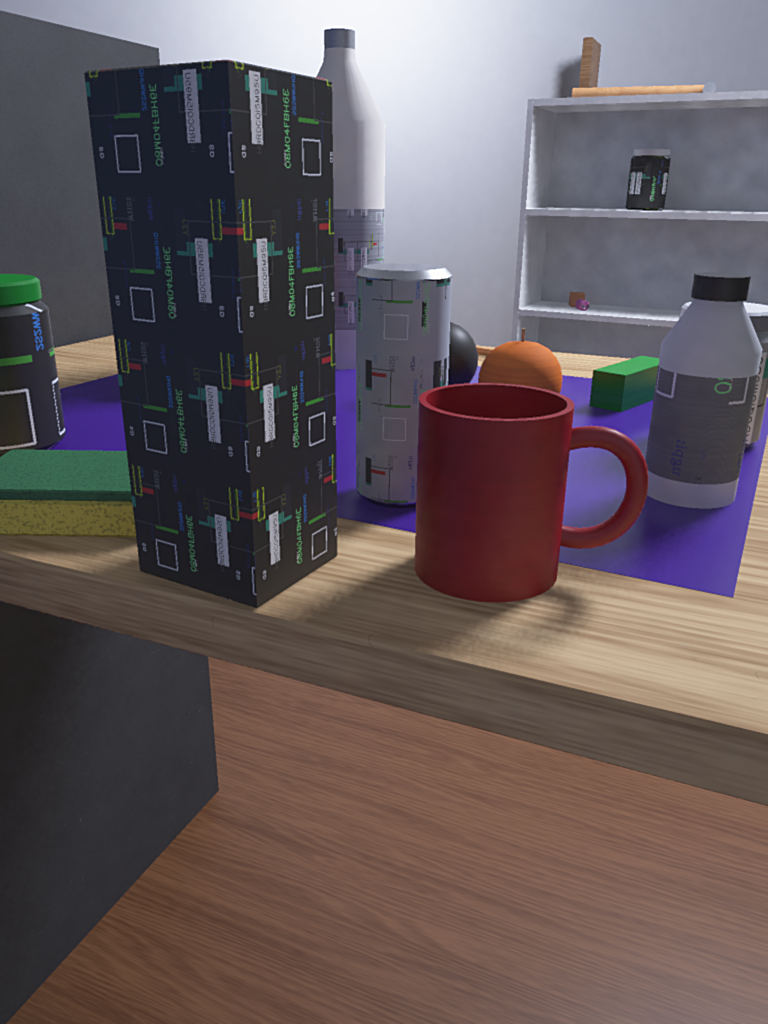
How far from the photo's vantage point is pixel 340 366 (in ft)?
2.740

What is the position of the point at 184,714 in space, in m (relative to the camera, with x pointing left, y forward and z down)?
(0.324, 1.315, 0.329)

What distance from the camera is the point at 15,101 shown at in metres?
0.842

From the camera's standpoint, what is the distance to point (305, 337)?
351 mm

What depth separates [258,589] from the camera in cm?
35.7

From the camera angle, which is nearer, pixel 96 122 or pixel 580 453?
pixel 96 122

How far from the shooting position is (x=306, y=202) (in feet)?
1.092

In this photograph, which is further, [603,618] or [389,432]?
[389,432]

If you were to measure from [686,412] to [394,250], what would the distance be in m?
3.088

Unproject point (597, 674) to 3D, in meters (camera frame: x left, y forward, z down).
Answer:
(-0.083, 0.315, 0.063)

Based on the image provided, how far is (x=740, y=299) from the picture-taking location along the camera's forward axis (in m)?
0.449

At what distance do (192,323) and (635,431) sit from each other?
411mm

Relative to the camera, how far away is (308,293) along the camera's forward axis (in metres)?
0.346

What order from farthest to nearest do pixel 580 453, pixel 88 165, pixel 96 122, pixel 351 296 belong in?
pixel 88 165 > pixel 351 296 > pixel 580 453 > pixel 96 122

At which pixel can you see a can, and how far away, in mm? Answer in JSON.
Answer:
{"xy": [397, 372], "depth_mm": 441}

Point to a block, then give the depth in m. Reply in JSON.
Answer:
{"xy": [624, 384], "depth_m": 0.676}

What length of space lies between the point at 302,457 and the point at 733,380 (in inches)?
9.91

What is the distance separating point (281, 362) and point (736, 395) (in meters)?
0.268

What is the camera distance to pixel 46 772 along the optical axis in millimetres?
1042
